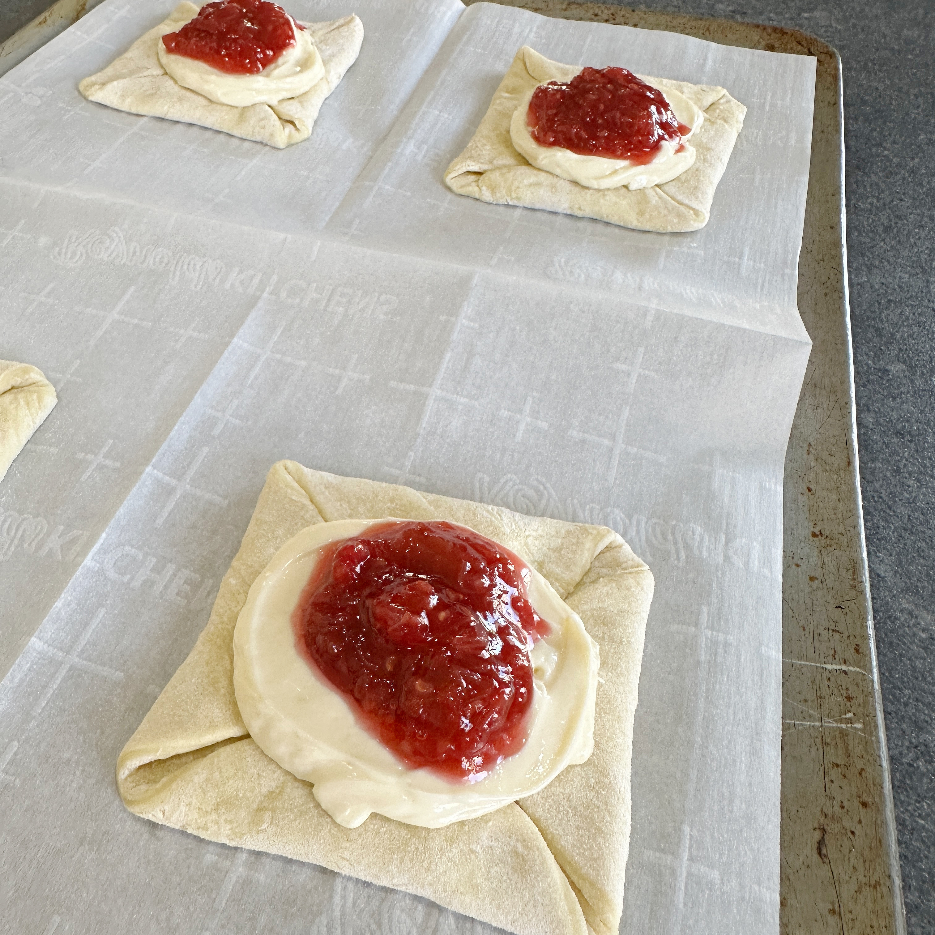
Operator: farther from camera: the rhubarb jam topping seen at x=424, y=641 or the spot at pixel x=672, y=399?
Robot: spot at pixel x=672, y=399
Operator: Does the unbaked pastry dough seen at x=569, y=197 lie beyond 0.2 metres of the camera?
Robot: yes
